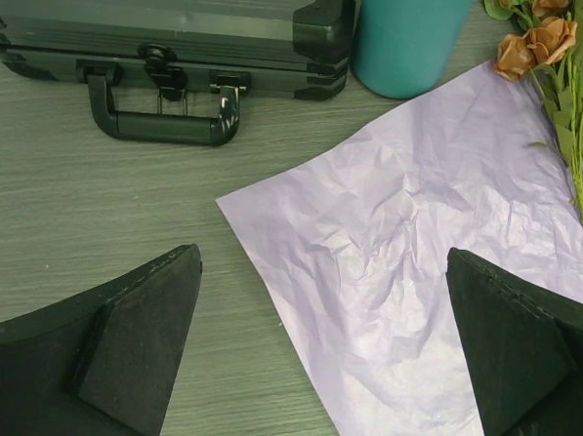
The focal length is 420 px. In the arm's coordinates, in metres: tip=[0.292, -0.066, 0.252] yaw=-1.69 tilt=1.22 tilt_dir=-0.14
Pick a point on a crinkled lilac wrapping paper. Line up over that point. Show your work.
Crinkled lilac wrapping paper: at (435, 182)
Going straight down, the gripper lands at: (312, 312)
Offset right in the image ≈ 0.115 m
Offset up in the image ≈ 0.119 m
Image right, in the arm's axes = (cos(yaw), sin(yaw)) = (cos(-1.69), sin(-1.69)) = (-0.119, -0.993)
Image up, in the arm's axes = (-sin(yaw), cos(yaw)) = (0.993, -0.119)
Move = offset right · image right + offset up · image up = 0.115 · (-0.119, -0.993) + 0.119 · (0.993, -0.119) = (0.104, -0.128) m
Goal = tip + move = (0.292, -0.066) + (0.104, -0.128) = (0.396, -0.194) m
Length of the move = √(0.104² + (-0.128)²) = 0.165 m
Lined up before the move (within 0.02 m)? 0.165 ≥ 0.02, so no
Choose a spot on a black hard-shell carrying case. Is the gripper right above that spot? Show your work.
Black hard-shell carrying case: at (230, 31)
Going straight down, the gripper lands at: (312, 312)
Offset right in the image ≈ -0.069 m
Offset up in the image ≈ 0.212 m
Image right, in the arm's axes = (cos(yaw), sin(yaw)) = (cos(-1.69), sin(-1.69)) = (-0.119, -0.993)
Image up, in the arm's axes = (-sin(yaw), cos(yaw)) = (0.993, -0.119)
Move = offset right · image right + offset up · image up = -0.069 · (-0.119, -0.993) + 0.212 · (0.993, -0.119) = (0.219, 0.043) m
Goal = tip + move = (0.292, -0.066) + (0.219, 0.043) = (0.511, -0.023) m
Length of the move = √(0.219² + 0.043²) = 0.223 m
Lined up (within 0.02 m)? 0.223 ≥ 0.02, so no
